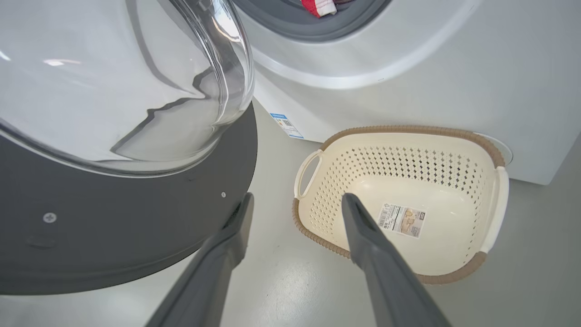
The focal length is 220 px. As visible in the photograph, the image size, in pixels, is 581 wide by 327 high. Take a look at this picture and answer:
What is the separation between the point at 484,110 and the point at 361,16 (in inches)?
7.62

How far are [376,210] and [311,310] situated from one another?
0.764 ft

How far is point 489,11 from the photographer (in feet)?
0.611

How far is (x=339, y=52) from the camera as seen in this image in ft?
1.136

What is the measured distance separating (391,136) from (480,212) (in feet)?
0.578

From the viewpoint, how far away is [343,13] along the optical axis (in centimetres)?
30.3

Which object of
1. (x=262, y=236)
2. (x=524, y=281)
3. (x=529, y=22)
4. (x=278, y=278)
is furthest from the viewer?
(x=262, y=236)

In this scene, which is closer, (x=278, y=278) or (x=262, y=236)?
(x=278, y=278)

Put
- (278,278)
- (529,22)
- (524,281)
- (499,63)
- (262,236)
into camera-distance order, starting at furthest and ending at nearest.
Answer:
1. (262,236)
2. (278,278)
3. (524,281)
4. (499,63)
5. (529,22)

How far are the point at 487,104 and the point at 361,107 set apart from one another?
0.586 feet

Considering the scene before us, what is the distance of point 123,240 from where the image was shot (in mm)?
189

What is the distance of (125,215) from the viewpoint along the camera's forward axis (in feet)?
0.637

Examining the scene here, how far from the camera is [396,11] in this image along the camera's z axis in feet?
0.824

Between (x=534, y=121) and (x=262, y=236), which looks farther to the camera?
(x=262, y=236)

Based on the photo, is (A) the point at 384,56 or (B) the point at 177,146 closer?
(B) the point at 177,146

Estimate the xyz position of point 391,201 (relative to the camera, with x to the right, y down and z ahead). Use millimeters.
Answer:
(208, 80, 451)

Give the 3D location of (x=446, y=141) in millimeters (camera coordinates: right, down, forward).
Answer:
(240, -31, 336)

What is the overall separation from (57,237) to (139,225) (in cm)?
5.6

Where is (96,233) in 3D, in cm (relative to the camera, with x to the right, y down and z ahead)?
(-15.7, 5.8, 17.5)

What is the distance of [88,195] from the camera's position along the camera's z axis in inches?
6.93

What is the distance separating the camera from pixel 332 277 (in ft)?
1.423

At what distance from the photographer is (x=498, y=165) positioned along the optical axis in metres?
0.270

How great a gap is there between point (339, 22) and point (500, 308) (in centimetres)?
45.8
